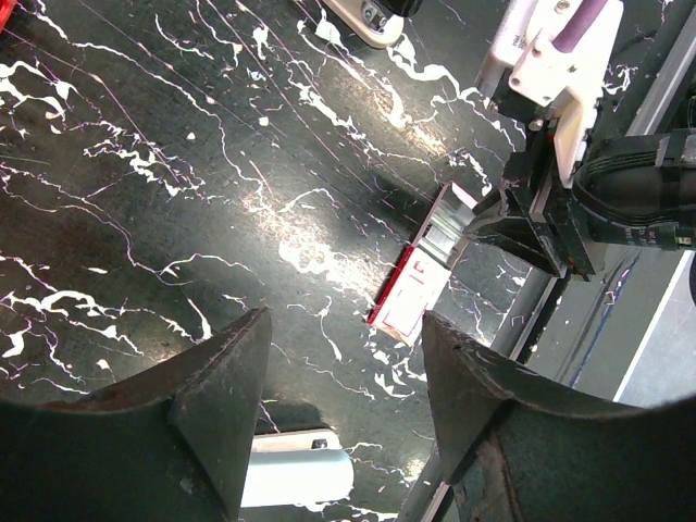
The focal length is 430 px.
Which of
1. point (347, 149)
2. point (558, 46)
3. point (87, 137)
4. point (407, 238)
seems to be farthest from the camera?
point (407, 238)

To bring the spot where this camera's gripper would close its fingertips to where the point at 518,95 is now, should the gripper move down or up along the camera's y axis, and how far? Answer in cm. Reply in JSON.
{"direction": "up", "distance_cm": 9.0}

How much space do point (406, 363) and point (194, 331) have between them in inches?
6.46

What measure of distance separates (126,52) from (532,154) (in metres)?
0.244

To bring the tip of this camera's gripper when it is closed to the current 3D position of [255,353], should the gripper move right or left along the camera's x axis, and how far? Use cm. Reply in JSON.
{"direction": "left", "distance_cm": 2.7}

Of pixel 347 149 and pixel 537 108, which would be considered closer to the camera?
pixel 537 108

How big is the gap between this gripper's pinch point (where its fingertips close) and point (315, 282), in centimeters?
16.2

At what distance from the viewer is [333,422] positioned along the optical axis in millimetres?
323

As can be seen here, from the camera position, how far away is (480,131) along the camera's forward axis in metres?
0.347

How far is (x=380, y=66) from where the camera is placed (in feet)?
1.027

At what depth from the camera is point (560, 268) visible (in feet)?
0.859

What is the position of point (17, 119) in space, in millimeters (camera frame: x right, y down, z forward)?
(-190, -84, 241)

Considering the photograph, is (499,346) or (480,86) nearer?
(480,86)

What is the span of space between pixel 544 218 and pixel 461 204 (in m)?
0.130

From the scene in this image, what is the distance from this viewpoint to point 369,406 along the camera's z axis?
33.3 cm

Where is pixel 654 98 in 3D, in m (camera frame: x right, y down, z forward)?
(0.300, -0.164, 0.413)

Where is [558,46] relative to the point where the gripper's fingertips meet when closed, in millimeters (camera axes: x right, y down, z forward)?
(81, -103, 11)

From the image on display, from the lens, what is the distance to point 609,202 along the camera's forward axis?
207mm

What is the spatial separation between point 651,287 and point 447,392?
424mm

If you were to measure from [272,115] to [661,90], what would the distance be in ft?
1.273

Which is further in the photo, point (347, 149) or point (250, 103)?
point (347, 149)

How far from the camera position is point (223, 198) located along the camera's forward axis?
11.13 inches

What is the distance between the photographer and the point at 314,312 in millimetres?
311

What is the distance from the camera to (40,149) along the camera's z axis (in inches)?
9.66

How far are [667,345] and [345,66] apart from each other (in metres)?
0.434

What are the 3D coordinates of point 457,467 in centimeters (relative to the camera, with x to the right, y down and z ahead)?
(2.6, 5.0, 10.3)

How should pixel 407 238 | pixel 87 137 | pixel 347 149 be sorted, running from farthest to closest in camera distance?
pixel 407 238 > pixel 347 149 > pixel 87 137
